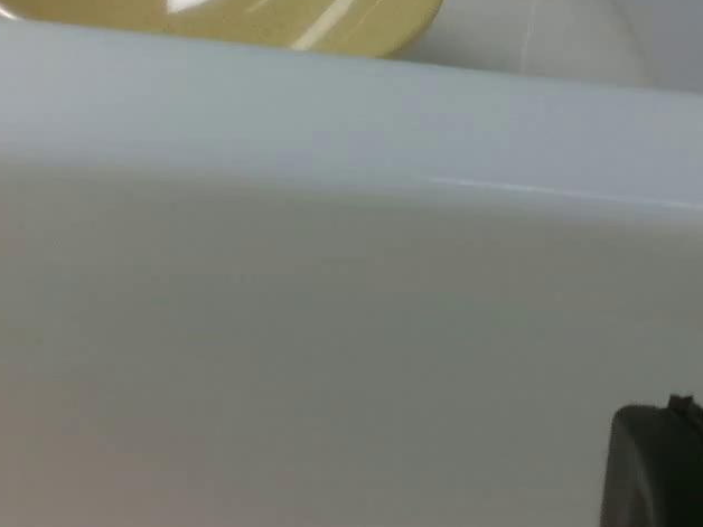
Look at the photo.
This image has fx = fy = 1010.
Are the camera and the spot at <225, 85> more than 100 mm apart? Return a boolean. True
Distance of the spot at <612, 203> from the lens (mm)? I'd say 147 mm.
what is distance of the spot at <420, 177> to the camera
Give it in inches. Estimated at 6 in.
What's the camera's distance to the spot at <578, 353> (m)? Approximately 0.18 m.
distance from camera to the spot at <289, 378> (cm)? That's 18 cm.
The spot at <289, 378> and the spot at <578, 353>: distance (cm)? About 5 cm, straight-line.
